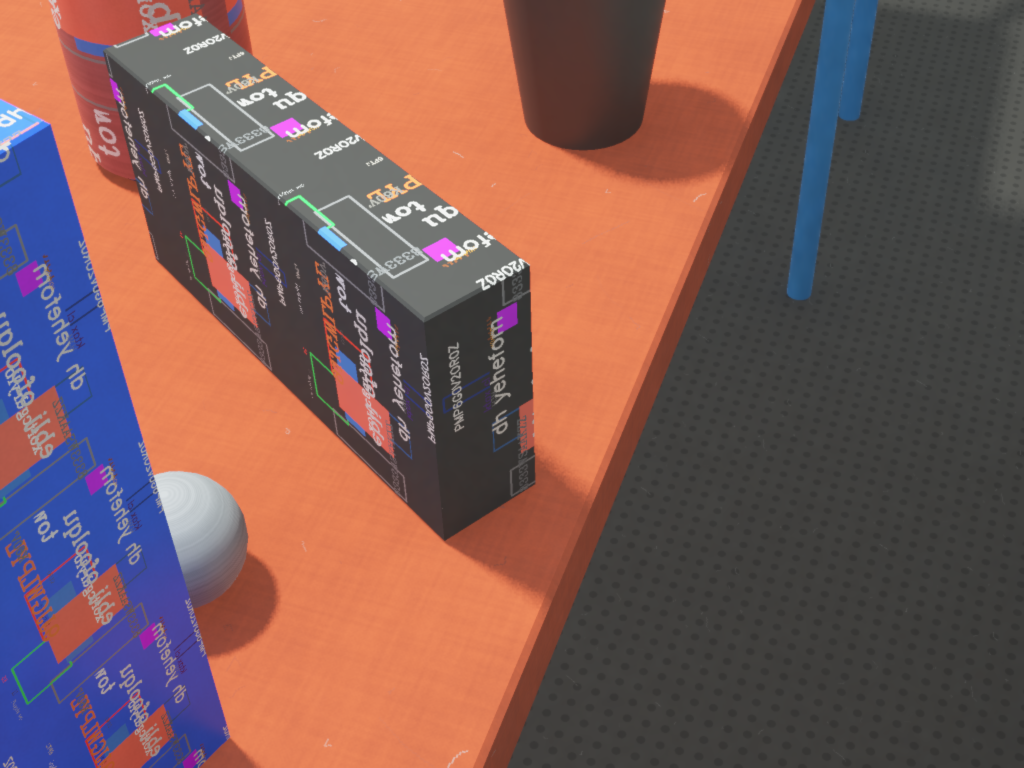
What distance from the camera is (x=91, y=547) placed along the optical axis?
314mm

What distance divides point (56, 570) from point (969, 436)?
134.7 cm

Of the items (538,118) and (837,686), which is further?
(837,686)

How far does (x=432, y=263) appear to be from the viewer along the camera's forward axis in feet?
1.30

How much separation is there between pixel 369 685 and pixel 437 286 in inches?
4.43

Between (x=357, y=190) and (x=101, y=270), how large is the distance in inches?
6.34

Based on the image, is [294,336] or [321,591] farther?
[294,336]

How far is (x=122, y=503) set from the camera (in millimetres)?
317

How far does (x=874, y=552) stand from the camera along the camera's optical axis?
141.9cm

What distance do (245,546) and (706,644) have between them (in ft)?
3.23

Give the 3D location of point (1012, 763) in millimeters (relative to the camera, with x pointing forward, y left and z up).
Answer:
(1250, -428, -324)

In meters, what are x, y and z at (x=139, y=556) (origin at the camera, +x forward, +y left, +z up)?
(0.329, 0.084, -0.039)

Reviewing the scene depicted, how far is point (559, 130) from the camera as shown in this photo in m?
0.58

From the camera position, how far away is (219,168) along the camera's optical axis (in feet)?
1.46

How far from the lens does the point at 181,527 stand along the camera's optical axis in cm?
40.1

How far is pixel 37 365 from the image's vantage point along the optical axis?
0.28m
